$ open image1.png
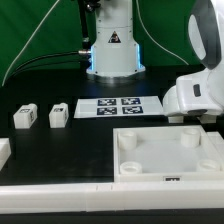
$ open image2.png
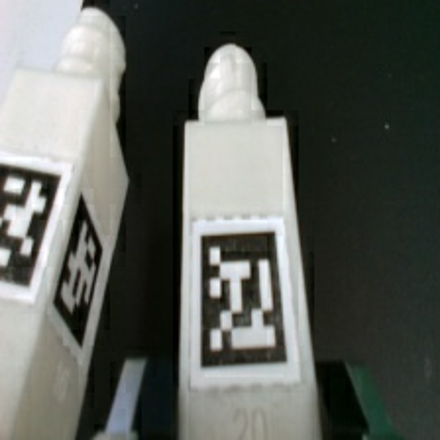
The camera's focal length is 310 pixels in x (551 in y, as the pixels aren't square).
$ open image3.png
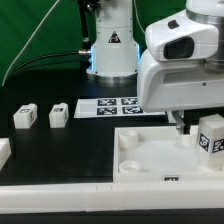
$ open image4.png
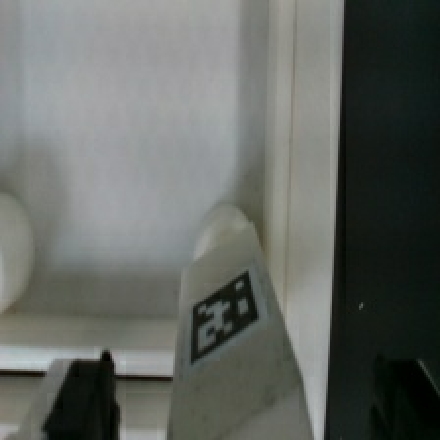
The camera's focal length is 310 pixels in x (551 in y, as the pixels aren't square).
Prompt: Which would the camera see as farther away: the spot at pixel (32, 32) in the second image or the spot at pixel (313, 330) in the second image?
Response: the spot at pixel (32, 32) in the second image

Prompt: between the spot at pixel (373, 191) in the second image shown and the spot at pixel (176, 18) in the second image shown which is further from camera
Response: the spot at pixel (176, 18) in the second image shown

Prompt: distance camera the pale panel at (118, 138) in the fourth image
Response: 16.1 cm

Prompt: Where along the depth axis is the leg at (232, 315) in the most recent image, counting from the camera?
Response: 9.5 cm

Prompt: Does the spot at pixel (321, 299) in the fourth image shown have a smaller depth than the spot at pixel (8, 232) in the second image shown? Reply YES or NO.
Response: NO

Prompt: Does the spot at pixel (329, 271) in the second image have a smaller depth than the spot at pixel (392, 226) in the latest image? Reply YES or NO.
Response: YES

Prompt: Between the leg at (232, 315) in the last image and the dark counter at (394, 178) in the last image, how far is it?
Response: 11.8 cm

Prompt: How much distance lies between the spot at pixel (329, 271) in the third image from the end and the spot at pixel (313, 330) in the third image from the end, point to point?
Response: 1.4 cm

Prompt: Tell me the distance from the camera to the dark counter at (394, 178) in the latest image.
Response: 16.8 cm

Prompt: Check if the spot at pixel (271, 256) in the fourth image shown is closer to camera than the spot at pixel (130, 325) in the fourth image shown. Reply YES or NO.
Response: YES

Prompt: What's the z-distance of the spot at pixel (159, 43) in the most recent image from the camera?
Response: 15.8 cm

